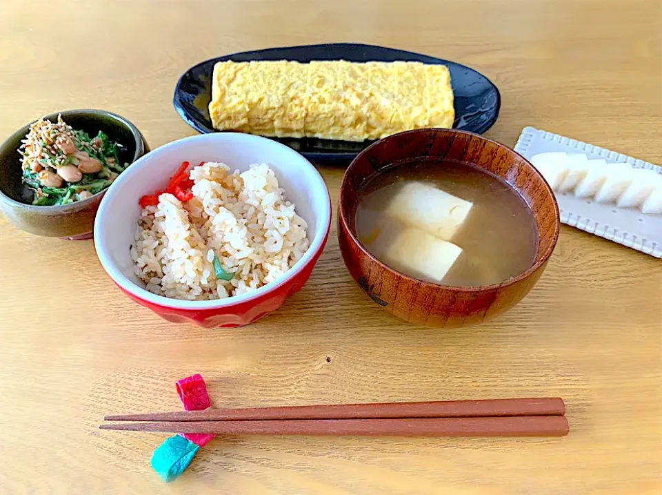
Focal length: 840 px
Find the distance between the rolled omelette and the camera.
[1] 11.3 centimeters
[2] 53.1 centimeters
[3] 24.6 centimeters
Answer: 2
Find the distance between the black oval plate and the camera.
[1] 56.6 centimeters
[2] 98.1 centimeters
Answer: 1
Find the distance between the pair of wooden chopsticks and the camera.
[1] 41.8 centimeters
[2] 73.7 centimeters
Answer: 1
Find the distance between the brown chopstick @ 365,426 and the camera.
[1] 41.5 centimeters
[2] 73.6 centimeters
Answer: 1
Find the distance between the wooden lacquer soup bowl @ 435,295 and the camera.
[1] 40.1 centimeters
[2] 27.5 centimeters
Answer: 1
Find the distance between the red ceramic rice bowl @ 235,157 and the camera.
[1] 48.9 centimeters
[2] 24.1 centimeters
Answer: 1
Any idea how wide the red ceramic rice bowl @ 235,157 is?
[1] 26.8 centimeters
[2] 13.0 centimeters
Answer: 2
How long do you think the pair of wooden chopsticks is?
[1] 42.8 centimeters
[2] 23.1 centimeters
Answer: 2
